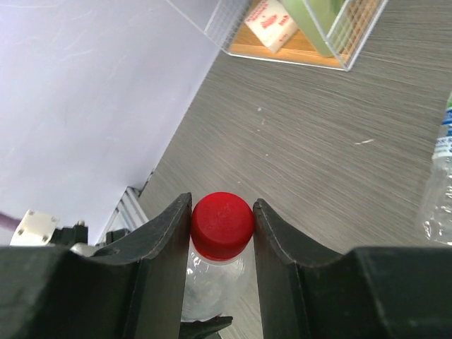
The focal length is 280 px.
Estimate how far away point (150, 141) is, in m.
0.744
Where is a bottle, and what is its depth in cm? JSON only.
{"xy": [228, 243], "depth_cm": 12.4}
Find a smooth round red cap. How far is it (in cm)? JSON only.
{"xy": [222, 231], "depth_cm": 12.6}
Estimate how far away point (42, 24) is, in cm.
51.2
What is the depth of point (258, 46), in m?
0.549
